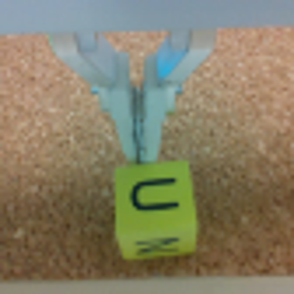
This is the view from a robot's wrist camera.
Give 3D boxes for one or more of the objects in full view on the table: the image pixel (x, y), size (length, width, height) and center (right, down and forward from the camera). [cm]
- yellow-green letter cube: [155, 208]; [3.4, 3.1, 4.3]; [0.4, 3.3, 17.5] cm

